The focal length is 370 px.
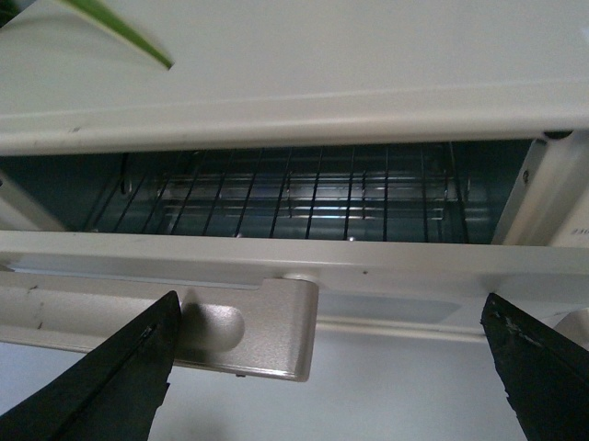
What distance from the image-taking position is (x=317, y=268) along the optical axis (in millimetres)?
102

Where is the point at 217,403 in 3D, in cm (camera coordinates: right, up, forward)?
(-5.2, -12.1, 24.6)

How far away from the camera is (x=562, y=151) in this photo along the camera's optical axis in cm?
10.5

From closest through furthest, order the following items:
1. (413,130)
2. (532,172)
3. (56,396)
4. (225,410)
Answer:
(56,396)
(413,130)
(532,172)
(225,410)

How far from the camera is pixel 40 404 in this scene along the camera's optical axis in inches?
2.45

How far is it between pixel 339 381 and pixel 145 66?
21.3 cm

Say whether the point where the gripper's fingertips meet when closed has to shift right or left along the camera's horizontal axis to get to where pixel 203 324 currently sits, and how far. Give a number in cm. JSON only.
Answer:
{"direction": "left", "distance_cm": 3.3}

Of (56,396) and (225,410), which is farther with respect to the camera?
(225,410)

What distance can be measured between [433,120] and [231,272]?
2.81 inches

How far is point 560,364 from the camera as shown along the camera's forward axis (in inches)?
2.90

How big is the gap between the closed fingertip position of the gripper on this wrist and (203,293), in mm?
35

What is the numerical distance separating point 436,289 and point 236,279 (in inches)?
2.40

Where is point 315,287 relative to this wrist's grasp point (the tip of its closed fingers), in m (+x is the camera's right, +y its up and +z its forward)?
(-0.002, 0.004, 0.006)

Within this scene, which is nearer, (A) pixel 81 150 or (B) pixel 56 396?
(B) pixel 56 396

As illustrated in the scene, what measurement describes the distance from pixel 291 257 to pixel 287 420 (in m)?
0.175

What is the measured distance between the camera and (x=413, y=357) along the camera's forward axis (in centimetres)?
24.2

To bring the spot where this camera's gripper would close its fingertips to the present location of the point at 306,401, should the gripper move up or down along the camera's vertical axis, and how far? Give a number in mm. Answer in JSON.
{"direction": "down", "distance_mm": 93}

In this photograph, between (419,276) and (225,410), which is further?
(225,410)

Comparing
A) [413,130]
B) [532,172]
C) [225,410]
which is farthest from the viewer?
[225,410]

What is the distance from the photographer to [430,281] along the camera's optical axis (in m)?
0.103

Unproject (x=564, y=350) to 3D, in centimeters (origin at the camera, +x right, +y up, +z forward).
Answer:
(5.7, -2.6, 7.6)

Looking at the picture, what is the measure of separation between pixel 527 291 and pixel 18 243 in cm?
16.5

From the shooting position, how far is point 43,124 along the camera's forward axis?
4.70 inches

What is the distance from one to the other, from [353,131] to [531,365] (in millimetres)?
70

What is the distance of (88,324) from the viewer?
108 millimetres

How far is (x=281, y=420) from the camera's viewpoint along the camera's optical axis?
0.234m

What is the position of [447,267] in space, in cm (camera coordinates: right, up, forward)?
(4.0, -1.1, 9.6)
